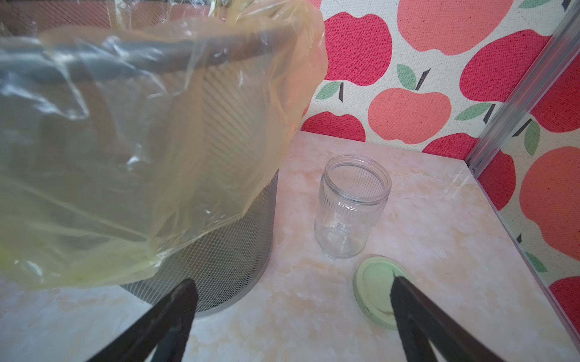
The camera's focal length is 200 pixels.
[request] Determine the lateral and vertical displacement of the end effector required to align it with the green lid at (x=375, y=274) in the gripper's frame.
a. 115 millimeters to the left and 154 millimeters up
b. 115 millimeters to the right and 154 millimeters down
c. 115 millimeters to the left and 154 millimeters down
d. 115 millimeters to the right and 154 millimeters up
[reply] b.
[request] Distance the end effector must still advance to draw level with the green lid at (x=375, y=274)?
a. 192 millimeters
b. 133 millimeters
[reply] b.
